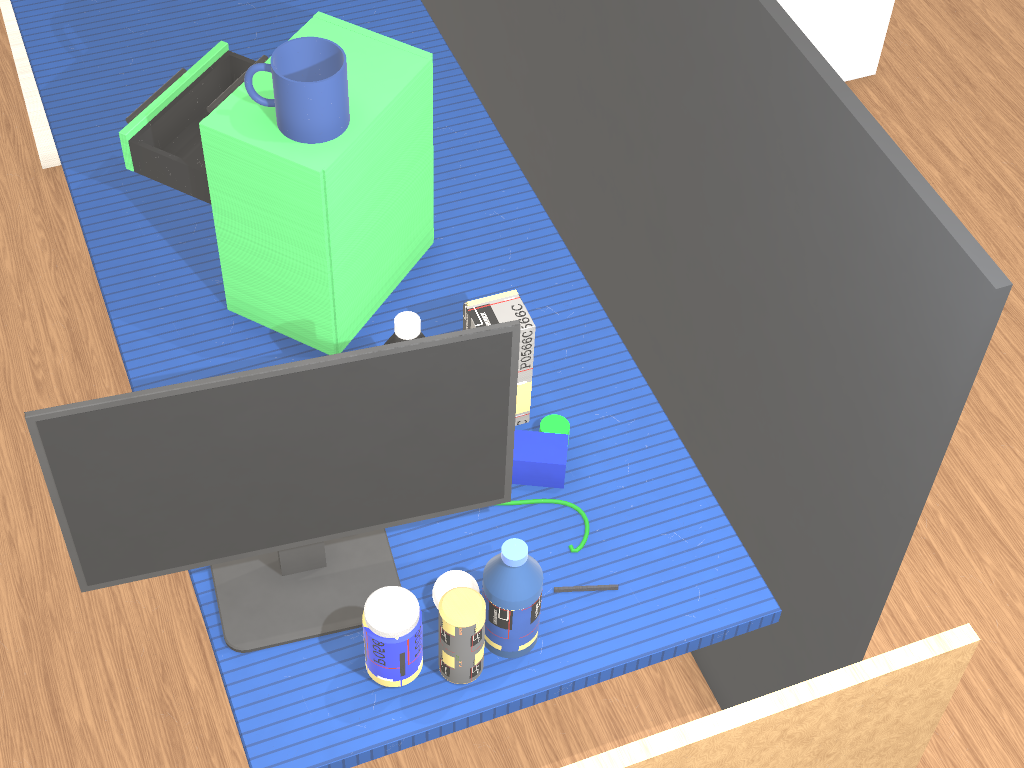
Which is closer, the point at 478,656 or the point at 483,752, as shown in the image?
the point at 478,656

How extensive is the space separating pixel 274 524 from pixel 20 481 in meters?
1.240

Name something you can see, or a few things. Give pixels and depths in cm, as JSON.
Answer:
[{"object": "can", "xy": [461, 634], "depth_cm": 172.7}]

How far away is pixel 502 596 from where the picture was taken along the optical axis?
5.730ft

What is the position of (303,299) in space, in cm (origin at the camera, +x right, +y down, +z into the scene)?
(-28.1, -11.4, 208.4)

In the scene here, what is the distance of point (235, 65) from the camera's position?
86.95 inches

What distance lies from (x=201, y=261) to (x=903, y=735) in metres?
1.206

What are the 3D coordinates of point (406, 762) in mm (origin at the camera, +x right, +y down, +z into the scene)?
(-172, 616, 2518)

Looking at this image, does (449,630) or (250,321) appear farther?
(250,321)

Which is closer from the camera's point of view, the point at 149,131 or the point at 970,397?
the point at 149,131

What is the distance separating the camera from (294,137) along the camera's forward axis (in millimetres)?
1916

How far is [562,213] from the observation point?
2.696 metres

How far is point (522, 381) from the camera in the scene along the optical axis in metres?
2.006

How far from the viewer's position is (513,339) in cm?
166.7

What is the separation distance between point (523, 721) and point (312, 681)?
831mm

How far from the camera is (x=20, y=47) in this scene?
317.3 centimetres

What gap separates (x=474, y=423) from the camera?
5.763 ft

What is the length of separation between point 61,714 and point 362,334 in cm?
90.0
